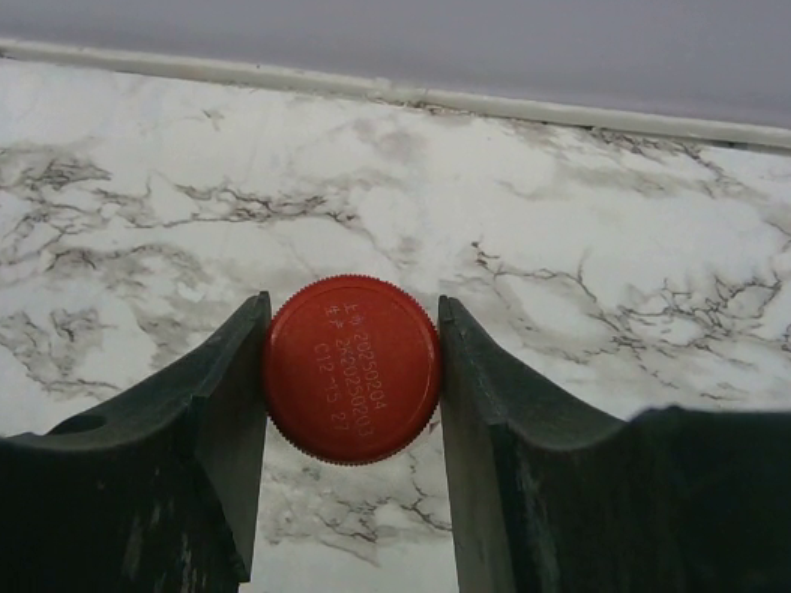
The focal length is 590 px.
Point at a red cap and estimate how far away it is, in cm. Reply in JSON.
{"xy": [351, 359], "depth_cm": 12.1}
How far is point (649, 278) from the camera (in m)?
0.288
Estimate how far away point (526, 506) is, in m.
0.066
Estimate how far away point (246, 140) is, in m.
0.335
